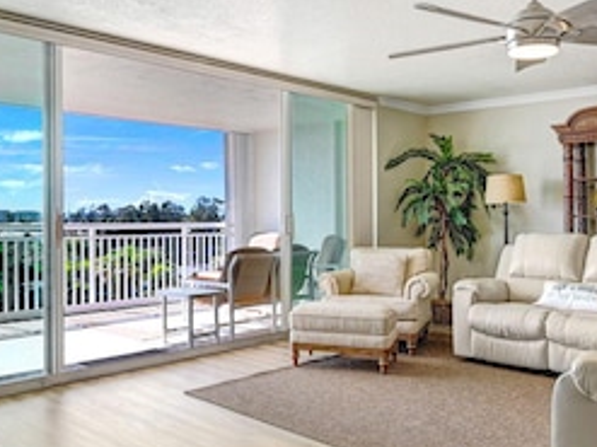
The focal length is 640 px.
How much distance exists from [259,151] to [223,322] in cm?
325

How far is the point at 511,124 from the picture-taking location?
22.3ft

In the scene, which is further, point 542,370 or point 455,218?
point 455,218

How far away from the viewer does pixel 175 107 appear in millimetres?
7165

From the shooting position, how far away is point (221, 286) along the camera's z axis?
5.54 metres

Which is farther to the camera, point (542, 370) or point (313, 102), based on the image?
point (313, 102)

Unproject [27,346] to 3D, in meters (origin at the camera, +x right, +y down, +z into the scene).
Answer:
(-1.88, 0.85, 4.36)

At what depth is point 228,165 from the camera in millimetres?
9131

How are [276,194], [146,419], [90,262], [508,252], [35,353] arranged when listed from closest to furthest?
[146,419], [35,353], [508,252], [90,262], [276,194]

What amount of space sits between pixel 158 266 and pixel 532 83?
479 cm

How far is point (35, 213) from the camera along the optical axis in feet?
13.7

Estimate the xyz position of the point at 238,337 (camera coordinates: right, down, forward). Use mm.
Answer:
(-556, 1017, 5713)

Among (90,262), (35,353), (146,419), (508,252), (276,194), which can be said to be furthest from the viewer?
(276,194)

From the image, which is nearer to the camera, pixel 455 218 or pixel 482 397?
pixel 482 397

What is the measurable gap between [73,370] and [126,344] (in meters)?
1.29

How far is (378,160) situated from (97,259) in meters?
3.45

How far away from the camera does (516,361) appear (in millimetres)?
4820

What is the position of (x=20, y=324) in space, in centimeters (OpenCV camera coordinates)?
(-195, 71, 440)

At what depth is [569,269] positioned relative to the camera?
537cm

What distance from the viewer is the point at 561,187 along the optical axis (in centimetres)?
647

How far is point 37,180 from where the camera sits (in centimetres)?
418

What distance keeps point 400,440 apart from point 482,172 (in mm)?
4073

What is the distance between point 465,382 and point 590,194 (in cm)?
268
